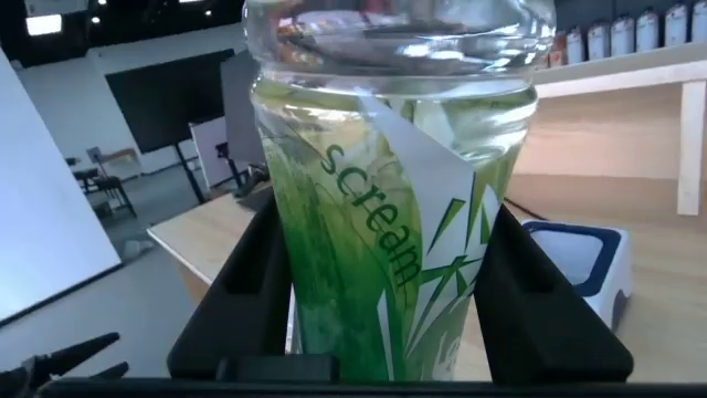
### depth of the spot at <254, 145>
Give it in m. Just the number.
1.005

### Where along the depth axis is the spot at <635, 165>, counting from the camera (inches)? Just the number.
20.6

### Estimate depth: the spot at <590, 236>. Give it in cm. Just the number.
34.1

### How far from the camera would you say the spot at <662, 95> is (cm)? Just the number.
47.1

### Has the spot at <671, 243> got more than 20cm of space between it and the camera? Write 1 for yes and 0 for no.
1

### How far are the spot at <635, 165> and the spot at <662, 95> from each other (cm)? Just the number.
10.2

